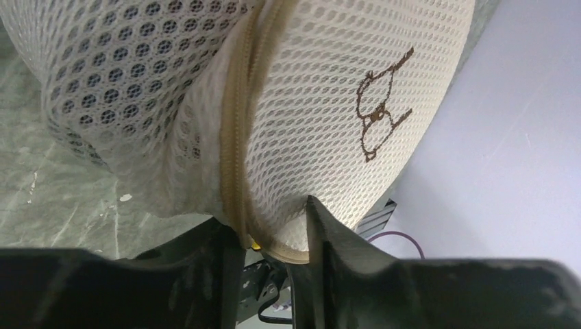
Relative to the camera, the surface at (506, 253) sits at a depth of 527 mm.
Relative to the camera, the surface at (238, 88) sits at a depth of 87 mm.
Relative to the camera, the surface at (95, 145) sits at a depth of 82 mm.
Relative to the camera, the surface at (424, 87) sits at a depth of 159 mm.
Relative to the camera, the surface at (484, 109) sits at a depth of 533 mm.
